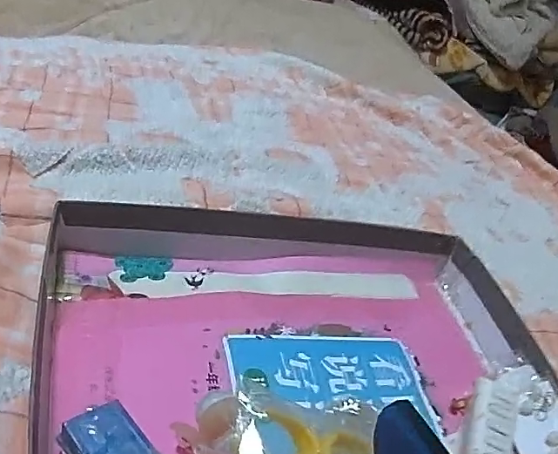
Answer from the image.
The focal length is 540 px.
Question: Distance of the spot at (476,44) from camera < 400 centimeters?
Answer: yes

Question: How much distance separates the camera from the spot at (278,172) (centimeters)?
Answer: I'd estimate 49.4 centimeters.

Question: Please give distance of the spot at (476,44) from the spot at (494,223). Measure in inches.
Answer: 52.2 inches or so.

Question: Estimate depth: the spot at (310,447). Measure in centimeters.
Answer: 20.7 centimeters from the camera.

